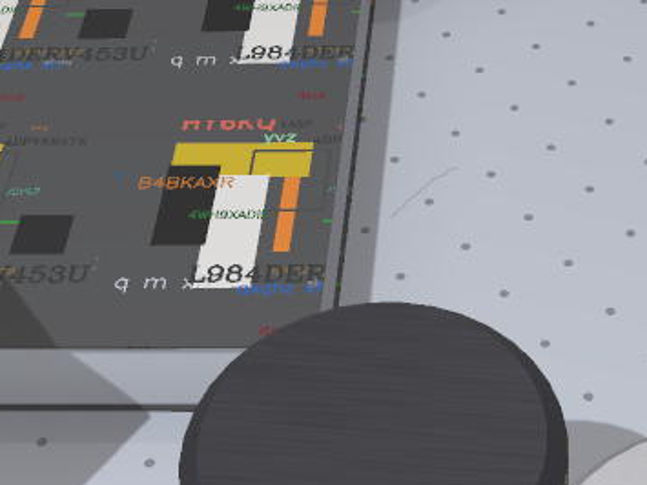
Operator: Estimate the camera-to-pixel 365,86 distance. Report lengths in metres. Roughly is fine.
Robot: 0.55 meters
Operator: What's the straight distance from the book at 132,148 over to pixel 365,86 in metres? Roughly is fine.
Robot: 0.09 meters
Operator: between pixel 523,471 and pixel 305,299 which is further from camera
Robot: pixel 305,299
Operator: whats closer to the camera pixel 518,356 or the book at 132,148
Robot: pixel 518,356
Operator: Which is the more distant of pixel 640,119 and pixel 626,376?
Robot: pixel 640,119
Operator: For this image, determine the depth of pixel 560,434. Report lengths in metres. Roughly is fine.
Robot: 0.31 meters
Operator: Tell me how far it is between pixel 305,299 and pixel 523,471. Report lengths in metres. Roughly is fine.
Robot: 0.15 meters
